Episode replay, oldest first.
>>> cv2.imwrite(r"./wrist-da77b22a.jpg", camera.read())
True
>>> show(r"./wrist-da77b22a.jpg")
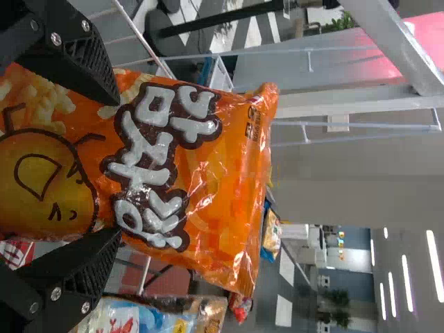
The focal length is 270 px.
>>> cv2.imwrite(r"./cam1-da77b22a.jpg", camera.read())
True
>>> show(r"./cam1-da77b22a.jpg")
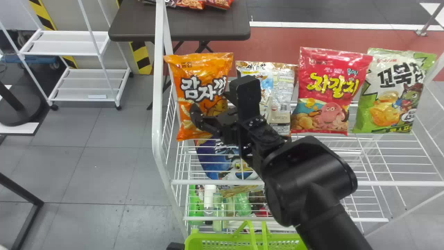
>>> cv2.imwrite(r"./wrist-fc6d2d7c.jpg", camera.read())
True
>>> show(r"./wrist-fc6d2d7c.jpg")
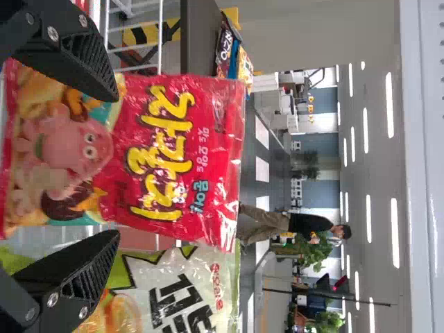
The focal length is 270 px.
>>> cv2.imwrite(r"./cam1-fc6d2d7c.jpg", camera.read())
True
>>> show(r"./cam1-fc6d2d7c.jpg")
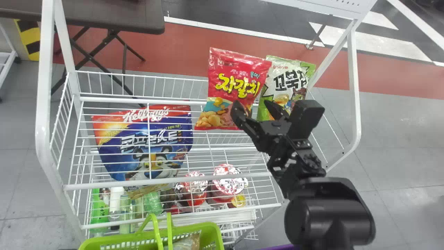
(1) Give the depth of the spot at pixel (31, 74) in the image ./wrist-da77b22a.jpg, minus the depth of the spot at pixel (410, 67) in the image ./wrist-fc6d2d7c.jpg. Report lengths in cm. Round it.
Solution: -6
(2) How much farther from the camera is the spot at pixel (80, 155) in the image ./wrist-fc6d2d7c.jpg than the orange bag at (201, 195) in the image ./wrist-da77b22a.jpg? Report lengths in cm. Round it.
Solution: 4
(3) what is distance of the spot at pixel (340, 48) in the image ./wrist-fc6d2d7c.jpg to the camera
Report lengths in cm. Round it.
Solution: 184
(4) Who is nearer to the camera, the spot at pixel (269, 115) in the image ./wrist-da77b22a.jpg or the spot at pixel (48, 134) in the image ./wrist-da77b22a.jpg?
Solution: spot at pixel (48, 134) in the image ./wrist-da77b22a.jpg
